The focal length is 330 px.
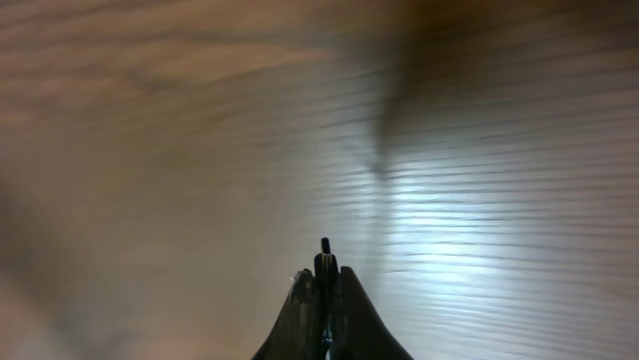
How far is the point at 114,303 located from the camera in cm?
26.3

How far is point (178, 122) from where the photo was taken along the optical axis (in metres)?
0.153

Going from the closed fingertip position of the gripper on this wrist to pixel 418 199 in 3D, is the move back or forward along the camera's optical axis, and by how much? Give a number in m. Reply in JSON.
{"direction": "forward", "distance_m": 0.031}

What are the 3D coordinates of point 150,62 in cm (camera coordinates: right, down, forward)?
(-7.4, -5.2, 14.4)

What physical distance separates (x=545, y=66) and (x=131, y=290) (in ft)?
0.919

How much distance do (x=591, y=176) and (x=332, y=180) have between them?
0.088 metres

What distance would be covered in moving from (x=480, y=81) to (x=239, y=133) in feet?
0.316

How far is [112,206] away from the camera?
0.668 feet

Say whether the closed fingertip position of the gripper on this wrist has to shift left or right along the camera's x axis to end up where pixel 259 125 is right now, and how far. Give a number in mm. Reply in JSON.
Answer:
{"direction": "left", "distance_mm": 24}

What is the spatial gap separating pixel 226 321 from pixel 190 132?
0.131m

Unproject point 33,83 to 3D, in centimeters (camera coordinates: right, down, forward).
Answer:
(-15.8, -5.3, 18.0)

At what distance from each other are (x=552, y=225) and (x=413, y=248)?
0.164ft

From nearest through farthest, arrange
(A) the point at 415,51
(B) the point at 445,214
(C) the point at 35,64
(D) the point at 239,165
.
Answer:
(A) the point at 415,51
(B) the point at 445,214
(D) the point at 239,165
(C) the point at 35,64

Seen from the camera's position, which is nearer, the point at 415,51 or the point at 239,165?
the point at 415,51

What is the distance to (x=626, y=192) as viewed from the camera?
0.101m

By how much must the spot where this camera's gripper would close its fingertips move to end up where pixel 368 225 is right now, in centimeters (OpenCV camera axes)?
(2.3, -1.5, 4.5)

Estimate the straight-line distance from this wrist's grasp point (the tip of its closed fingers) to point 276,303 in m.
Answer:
0.101

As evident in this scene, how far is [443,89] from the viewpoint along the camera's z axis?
10.6 centimetres

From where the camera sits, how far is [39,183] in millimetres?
224

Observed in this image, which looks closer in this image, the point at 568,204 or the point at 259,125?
the point at 568,204

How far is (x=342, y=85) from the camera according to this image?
0.118 metres

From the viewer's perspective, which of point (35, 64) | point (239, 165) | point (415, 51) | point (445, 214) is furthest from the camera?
point (35, 64)

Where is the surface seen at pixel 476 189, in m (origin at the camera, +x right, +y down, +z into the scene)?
(0.058, 0.004, 0.116)

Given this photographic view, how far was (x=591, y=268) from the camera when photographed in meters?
0.114

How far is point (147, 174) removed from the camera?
178 millimetres

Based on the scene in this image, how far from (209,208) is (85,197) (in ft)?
0.335
